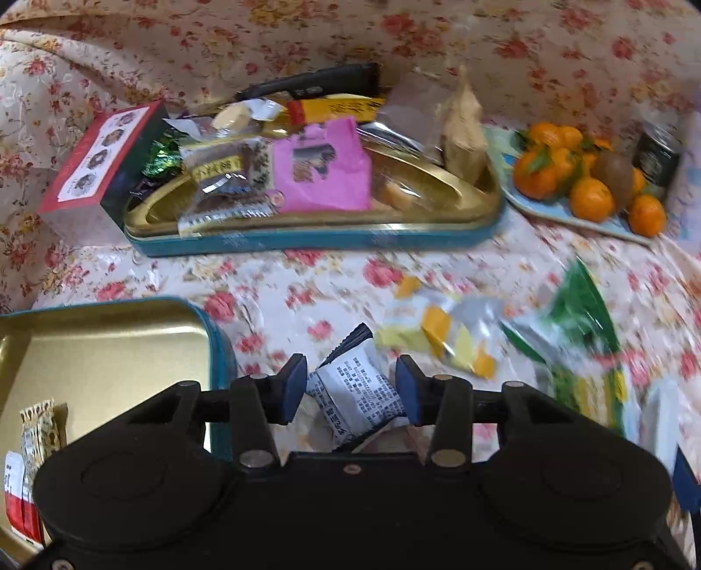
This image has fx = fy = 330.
**What's the range from the camera to the red-topped box at (94, 167) in cm? Number only.**
20.8

**Identify whichever of the black-and-white snack packet at (357, 397) and the gold tin tray at (316, 228) lies farther from the camera.**
gold tin tray

**What is the depth value of point (309, 357) in cm? Number only.**
18.5

**Which one is deeper in the image, point (451, 354) or point (115, 167)?**
point (115, 167)

**How much distance separates the camera from point (502, 340) in cm? Number only.**
17.2

